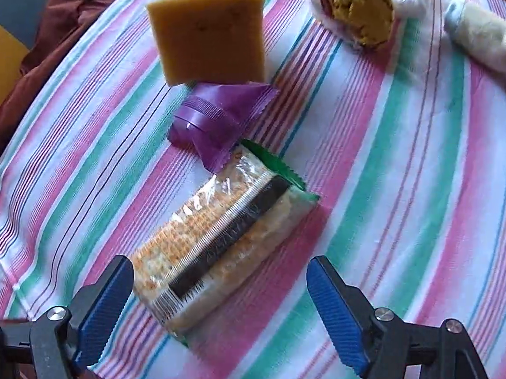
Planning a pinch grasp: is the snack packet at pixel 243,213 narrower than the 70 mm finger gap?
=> Yes
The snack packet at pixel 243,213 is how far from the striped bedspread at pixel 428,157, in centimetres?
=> 11.5
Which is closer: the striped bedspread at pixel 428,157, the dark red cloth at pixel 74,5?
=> striped bedspread
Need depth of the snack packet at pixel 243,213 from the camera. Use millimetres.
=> 127
